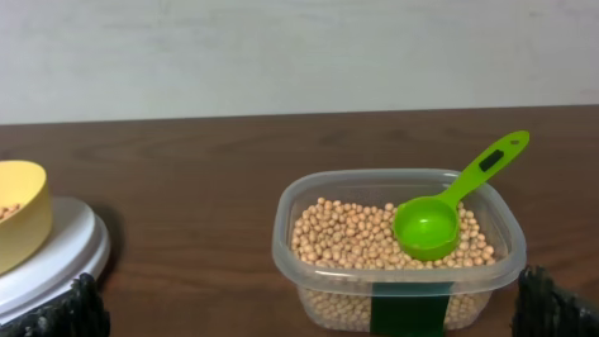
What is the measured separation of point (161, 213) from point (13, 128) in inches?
16.30

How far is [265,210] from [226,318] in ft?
0.433

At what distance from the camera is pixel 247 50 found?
1.894ft

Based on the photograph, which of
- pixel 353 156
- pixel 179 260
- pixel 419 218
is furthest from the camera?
pixel 353 156

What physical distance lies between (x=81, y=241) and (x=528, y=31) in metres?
0.588

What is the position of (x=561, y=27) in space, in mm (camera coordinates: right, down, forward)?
(354, -191, 549)

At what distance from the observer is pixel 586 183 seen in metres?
0.404

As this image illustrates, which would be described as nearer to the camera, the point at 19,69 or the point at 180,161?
the point at 180,161

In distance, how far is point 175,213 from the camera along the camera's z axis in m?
0.422

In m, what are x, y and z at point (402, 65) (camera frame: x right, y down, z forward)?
(0.145, -0.146, 0.581)

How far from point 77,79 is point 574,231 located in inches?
25.64

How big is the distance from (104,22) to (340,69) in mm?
333

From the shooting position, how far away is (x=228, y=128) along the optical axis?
58.8 centimetres

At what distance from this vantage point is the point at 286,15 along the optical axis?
55.2 centimetres

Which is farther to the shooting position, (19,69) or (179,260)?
(19,69)

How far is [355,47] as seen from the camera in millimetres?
570

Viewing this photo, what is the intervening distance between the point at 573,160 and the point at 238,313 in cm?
38.9

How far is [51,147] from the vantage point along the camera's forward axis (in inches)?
23.13

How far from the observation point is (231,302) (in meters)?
0.315

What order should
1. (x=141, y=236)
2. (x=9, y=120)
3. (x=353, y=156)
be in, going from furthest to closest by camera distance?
1. (x=9, y=120)
2. (x=353, y=156)
3. (x=141, y=236)

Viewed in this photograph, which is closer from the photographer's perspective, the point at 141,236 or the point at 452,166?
the point at 141,236

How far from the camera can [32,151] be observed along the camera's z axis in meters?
0.580

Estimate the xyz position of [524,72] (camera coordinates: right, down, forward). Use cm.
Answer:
(32.2, -13.6, 58.1)
